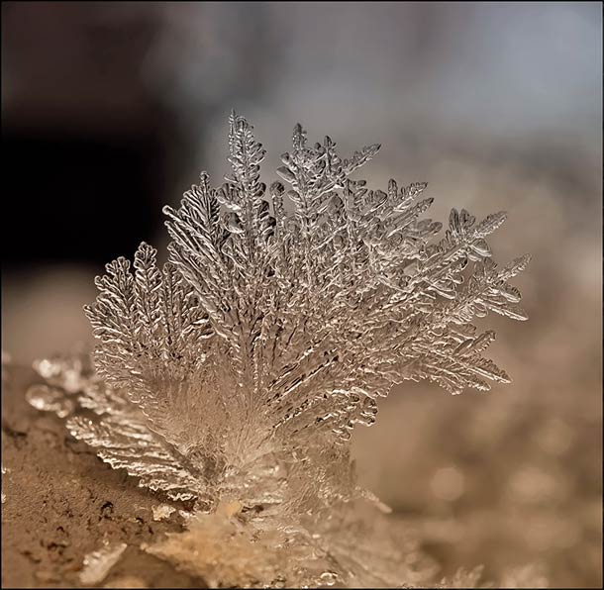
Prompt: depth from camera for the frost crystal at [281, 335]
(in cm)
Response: 3.0 centimetres

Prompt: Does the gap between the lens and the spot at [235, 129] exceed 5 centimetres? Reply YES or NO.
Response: NO

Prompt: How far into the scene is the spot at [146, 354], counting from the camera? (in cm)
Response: 3.1 centimetres

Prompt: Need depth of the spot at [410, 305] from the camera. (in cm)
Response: 3.0 centimetres

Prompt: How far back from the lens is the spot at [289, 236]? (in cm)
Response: 3.0 centimetres

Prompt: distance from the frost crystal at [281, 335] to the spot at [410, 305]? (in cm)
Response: 0.3 centimetres

